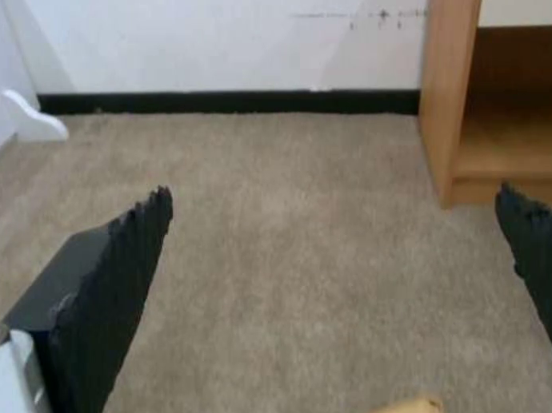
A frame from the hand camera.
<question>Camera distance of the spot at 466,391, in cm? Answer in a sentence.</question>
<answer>Seen from the camera, the spot at 466,391 lies at a depth of 52.2 cm.</answer>
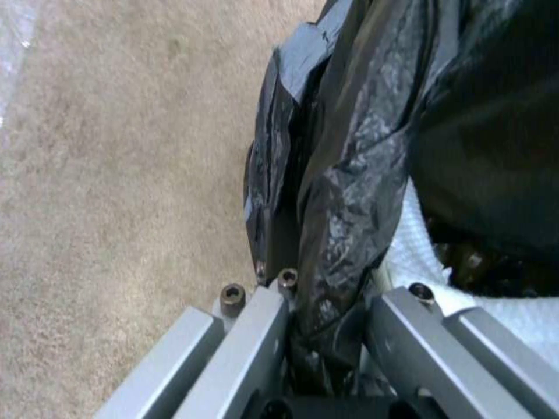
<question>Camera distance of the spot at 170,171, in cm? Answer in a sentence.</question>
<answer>Seen from the camera, the spot at 170,171 lies at a depth of 32.2 cm.</answer>
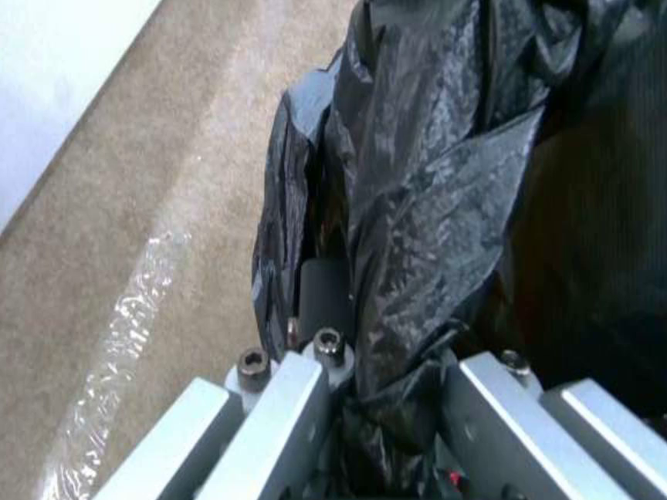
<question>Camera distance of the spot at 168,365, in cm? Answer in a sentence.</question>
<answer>Seen from the camera, the spot at 168,365 lies at a depth of 41.9 cm.</answer>
